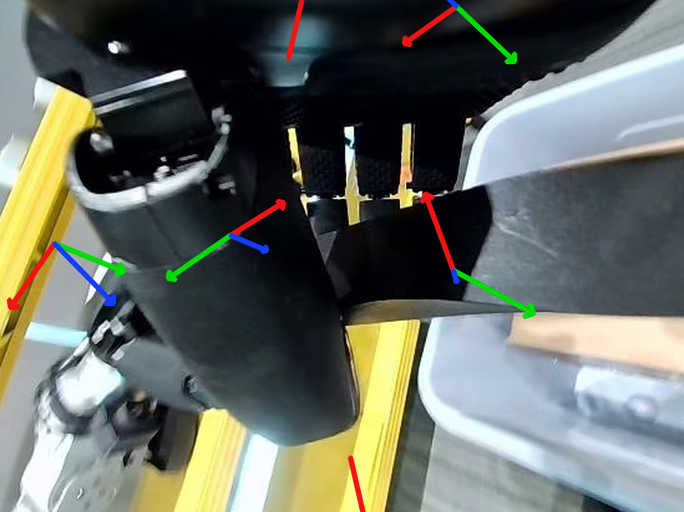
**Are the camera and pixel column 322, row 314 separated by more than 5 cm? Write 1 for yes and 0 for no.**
1

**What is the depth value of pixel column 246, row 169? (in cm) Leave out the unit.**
6.4

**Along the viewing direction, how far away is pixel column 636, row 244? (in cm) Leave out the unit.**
6.1

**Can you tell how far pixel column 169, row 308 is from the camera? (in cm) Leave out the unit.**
7.0

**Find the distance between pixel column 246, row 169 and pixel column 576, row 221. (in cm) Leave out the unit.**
5.8

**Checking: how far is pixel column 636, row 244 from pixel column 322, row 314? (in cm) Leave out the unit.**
5.9

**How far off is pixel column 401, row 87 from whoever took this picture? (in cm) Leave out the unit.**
6.8

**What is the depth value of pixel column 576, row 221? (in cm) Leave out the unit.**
6.7

